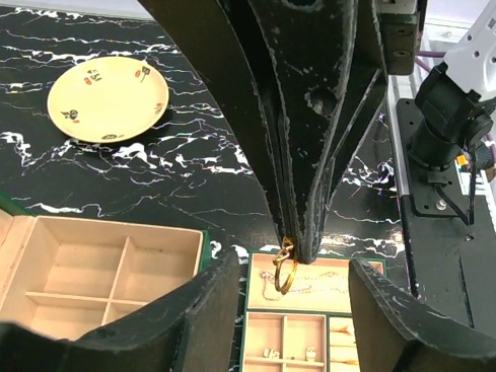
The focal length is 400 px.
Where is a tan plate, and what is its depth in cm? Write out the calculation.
Location: (107, 100)
Endpoints: (48, 99), (167, 99)
Apparent span = 167 - 48 = 119 px
True span ≈ 15.2 cm
Depth = focal length × true span / apparent span = 400 × 15.2 / 119 = 51.1 cm
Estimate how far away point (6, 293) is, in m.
0.350
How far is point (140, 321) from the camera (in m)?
0.081
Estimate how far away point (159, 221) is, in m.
0.466
